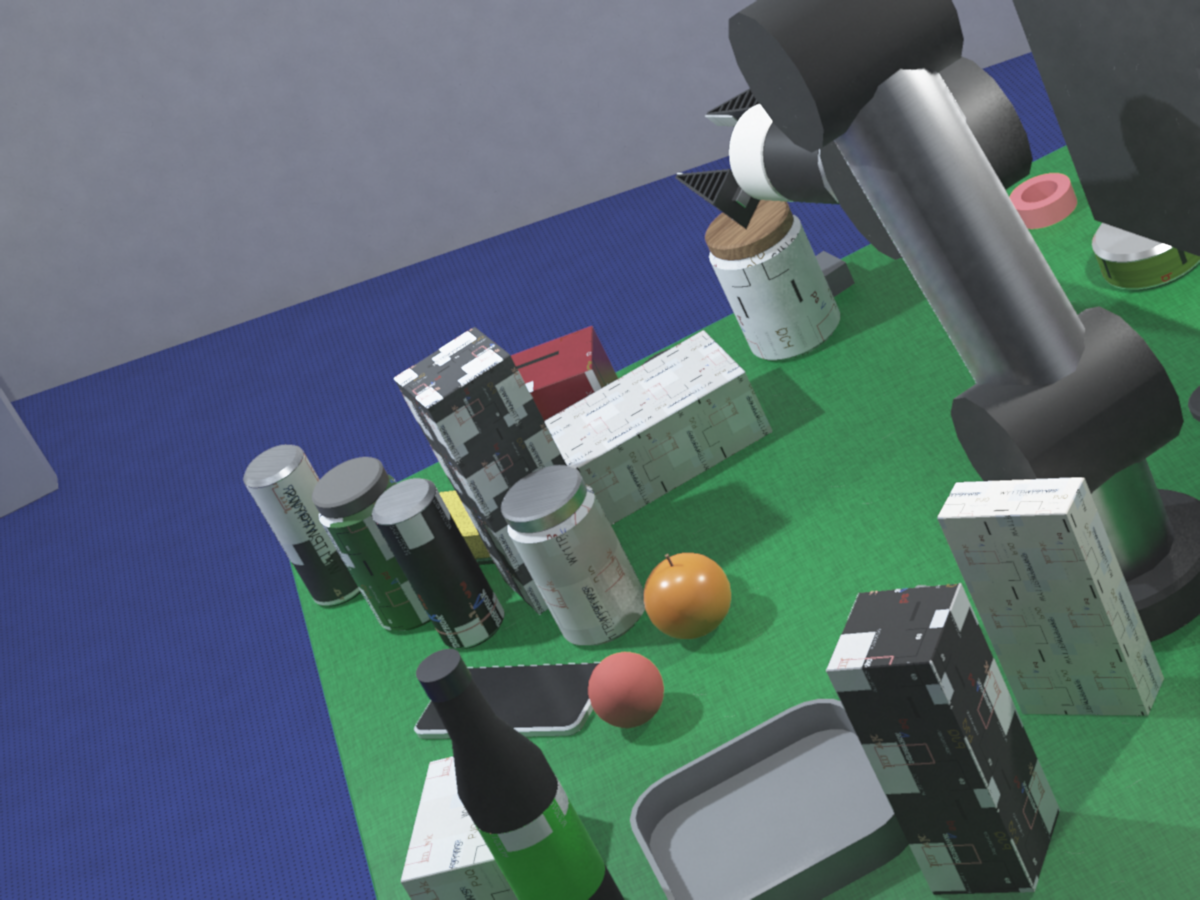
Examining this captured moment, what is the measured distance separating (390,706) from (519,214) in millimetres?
2825

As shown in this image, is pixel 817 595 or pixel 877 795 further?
pixel 817 595

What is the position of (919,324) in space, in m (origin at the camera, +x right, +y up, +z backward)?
(0.259, 0.102, -2.253)

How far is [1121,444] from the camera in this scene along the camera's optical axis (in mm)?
1759

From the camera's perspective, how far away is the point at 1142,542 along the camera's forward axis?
5.929 feet

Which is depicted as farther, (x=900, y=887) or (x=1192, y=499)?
(x=1192, y=499)

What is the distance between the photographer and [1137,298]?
215.3cm

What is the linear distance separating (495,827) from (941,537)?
44.6cm

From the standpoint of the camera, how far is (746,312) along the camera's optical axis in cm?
227.1

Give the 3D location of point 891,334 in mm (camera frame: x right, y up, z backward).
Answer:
(237, 94, -2258)

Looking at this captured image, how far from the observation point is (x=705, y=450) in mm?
2199

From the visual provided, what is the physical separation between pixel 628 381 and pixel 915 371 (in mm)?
231

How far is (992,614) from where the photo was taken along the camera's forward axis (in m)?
1.761

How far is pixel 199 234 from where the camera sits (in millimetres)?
4946

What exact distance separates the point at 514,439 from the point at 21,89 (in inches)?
116.27

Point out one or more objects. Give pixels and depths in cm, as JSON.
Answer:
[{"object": "bottle", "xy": [513, 794], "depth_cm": 172.4}, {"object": "box", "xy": [660, 425], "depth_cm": 217.6}]

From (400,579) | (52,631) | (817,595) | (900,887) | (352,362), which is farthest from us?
(352,362)

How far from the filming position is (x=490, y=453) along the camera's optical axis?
207.1cm
